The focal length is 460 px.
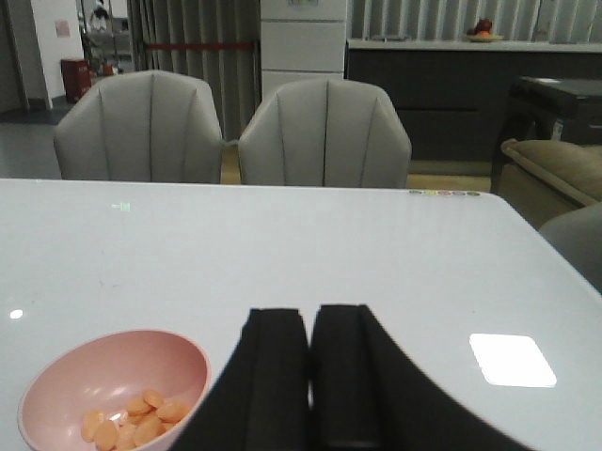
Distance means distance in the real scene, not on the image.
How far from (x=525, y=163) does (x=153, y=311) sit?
4.527ft

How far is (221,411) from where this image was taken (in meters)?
0.08

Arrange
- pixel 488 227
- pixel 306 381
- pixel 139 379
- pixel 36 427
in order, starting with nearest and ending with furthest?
1. pixel 306 381
2. pixel 36 427
3. pixel 139 379
4. pixel 488 227

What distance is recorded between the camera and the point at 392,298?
1.882ft

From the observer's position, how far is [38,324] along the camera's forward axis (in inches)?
20.18

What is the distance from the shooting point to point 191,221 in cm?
77.8

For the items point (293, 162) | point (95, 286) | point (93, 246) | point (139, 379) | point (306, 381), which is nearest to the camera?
point (306, 381)

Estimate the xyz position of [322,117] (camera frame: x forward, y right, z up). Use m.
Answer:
(1.357, 0.071, 0.284)

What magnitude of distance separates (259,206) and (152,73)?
2.656 ft

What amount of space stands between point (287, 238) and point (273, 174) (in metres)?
0.63

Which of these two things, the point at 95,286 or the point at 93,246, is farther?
the point at 93,246

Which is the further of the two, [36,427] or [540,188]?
[540,188]

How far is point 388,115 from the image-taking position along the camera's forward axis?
4.191 feet

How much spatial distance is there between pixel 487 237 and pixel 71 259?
0.62 meters

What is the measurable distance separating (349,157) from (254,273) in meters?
0.79

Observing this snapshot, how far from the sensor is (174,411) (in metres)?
0.38

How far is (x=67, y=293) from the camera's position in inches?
22.52

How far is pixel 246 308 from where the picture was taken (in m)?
0.55

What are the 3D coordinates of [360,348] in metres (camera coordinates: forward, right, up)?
(0.092, 0.013, -0.027)

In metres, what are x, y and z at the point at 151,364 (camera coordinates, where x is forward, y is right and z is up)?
(0.416, -0.130, -0.134)

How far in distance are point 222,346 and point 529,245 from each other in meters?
0.50

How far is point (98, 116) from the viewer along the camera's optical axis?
1359 millimetres

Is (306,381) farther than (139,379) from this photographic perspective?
No
